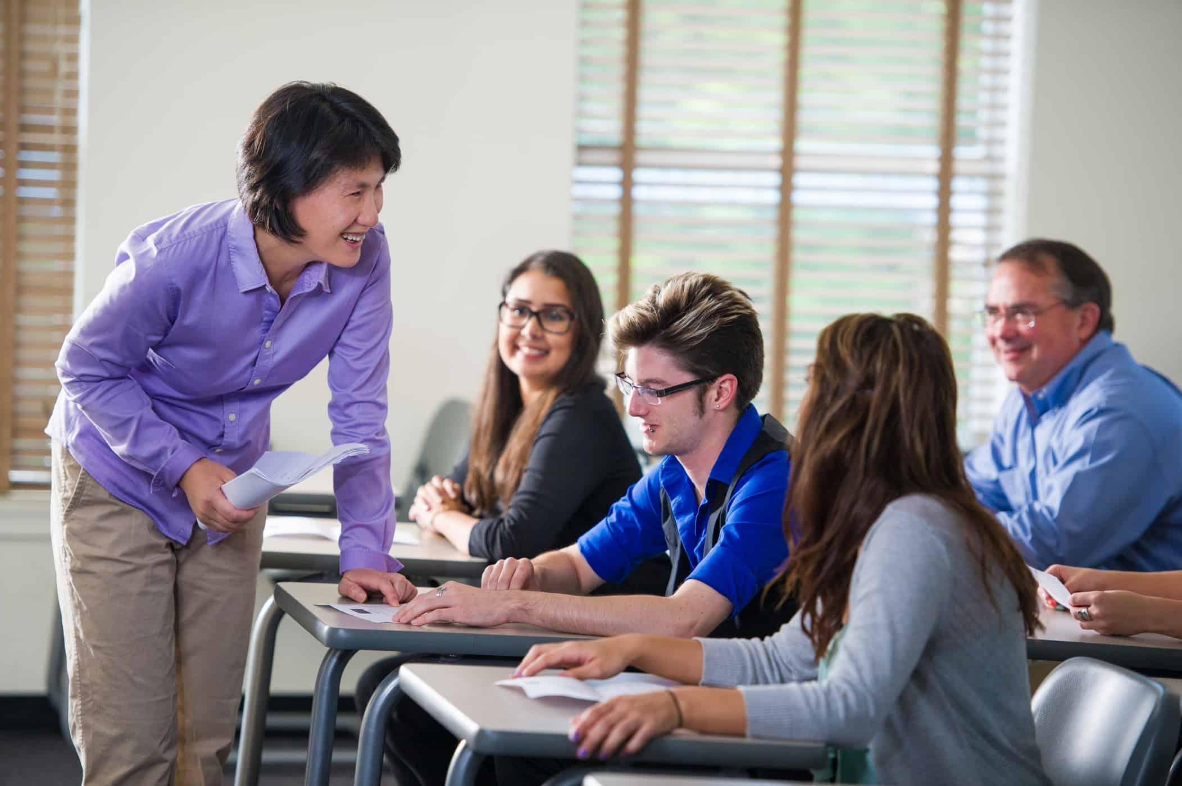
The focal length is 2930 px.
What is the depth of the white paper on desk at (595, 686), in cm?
302.0
